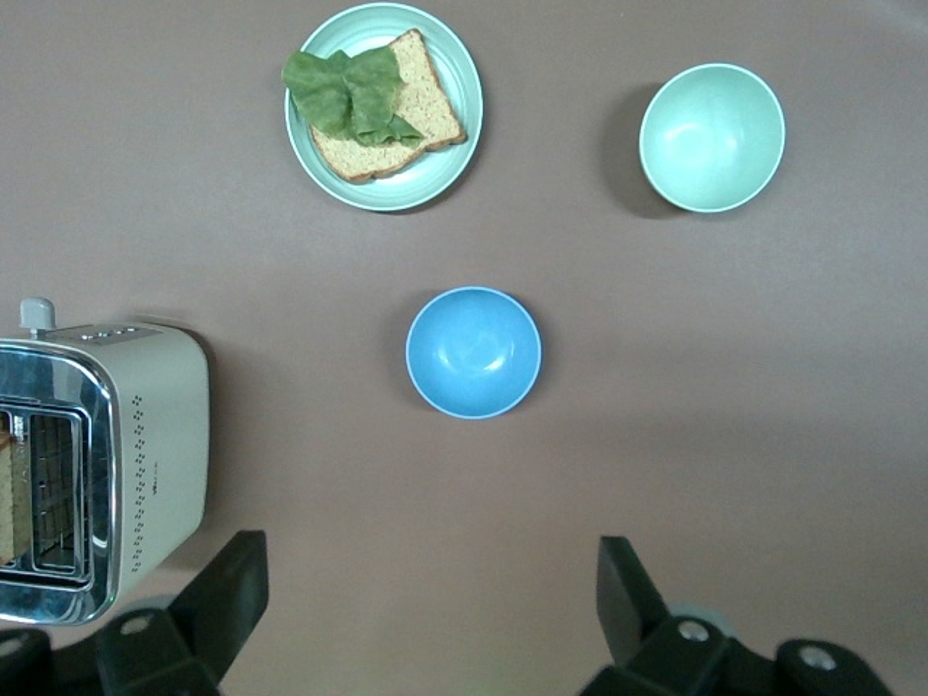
Q: Which vertical way does the arm shift, in its camera's picture, to aim straight at the blue bowl at [471, 341]?
Options: up | down
A: up
